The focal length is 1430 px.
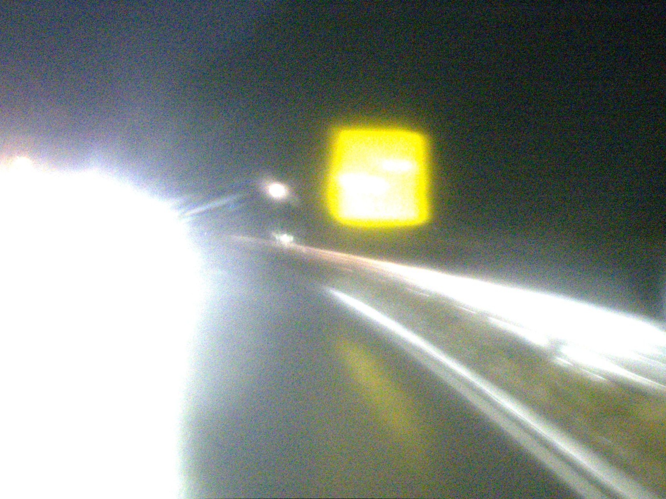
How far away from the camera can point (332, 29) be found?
146 feet

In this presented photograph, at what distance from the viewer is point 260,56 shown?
44592 millimetres

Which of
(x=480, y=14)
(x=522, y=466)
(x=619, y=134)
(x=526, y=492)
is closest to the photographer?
(x=526, y=492)

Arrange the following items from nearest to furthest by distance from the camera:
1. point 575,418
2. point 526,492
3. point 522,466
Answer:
point 526,492 < point 522,466 < point 575,418

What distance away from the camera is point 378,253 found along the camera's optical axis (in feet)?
148

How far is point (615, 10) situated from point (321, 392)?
23561 mm

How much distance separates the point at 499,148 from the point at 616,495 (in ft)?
121

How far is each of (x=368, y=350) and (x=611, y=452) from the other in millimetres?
35984

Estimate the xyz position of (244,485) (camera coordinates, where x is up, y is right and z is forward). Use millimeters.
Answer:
(-1397, -528, 8500)

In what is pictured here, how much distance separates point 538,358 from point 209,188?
4666 cm

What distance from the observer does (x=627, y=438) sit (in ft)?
29.7

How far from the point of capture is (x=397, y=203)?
45.0 m

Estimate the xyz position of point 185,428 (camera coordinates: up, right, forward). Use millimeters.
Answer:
(-1331, -1100, 10655)

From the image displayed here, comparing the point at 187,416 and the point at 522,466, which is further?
the point at 187,416

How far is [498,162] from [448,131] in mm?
1849

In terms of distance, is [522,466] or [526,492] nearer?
[526,492]

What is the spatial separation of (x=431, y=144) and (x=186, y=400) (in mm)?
33148

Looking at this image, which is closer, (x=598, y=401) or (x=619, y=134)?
(x=598, y=401)

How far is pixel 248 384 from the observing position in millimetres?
44641

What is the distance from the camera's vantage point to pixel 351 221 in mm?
44971

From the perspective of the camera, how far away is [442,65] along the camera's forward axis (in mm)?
44593

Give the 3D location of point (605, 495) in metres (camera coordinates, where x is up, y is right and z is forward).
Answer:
(-1.41, 1.57, 8.24)

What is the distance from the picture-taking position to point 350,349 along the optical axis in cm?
4495
